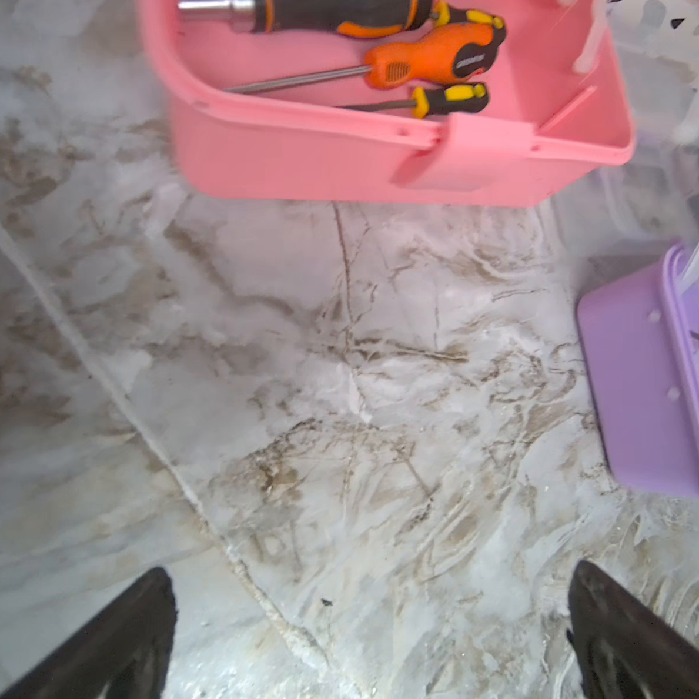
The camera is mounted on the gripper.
What's the vertical misalignment between the gripper heading and the pink toolbox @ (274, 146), seen in the wrist cam? Report lengths in mm. up 88 mm
What distance separates the pink toolbox from the camera? Report lengths in mm. roughly 166 mm
Do I correct left or right to get aligned with the pink toolbox? left
